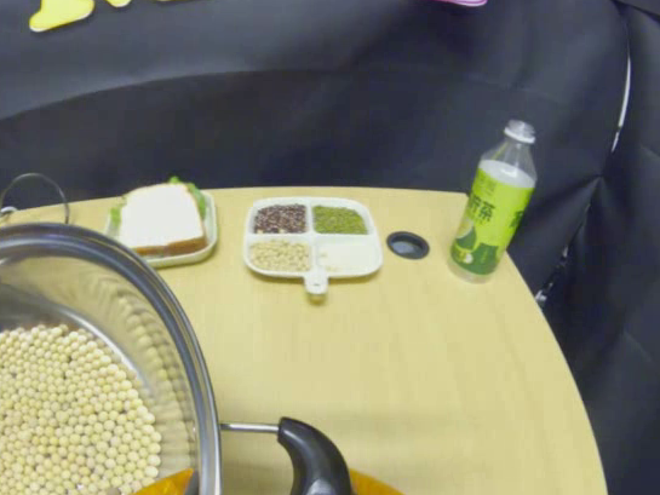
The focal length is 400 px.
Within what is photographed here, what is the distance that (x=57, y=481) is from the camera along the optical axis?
122 millimetres

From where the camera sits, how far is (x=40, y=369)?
0.547ft

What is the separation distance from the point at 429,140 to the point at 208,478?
720 millimetres

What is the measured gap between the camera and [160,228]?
435 mm

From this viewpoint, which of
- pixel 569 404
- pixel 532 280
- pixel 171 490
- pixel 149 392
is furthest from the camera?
pixel 532 280

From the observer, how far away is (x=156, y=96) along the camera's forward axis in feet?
1.85

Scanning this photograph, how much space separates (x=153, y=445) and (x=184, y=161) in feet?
1.98

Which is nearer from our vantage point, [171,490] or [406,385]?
[171,490]

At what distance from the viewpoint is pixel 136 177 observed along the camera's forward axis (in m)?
0.65

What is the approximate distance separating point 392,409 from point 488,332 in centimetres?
15.5

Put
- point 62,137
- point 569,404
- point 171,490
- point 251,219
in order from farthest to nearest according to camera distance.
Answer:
1. point 62,137
2. point 251,219
3. point 569,404
4. point 171,490

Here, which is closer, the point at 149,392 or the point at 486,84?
the point at 149,392

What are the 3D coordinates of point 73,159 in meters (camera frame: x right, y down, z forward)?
(-0.446, -0.209, 0.583)

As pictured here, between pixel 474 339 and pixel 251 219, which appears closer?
pixel 474 339

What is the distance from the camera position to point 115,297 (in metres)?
0.17

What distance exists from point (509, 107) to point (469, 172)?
0.599 feet

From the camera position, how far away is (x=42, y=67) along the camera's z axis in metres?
0.47

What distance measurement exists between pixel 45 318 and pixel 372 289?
0.33 meters

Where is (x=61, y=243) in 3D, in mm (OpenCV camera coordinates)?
(-136, -9, 167)

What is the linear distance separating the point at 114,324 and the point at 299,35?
579mm

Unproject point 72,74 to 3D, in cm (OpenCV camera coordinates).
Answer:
(-39.8, -36.4, 49.3)

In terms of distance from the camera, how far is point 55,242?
167 millimetres

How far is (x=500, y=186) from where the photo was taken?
1.221ft
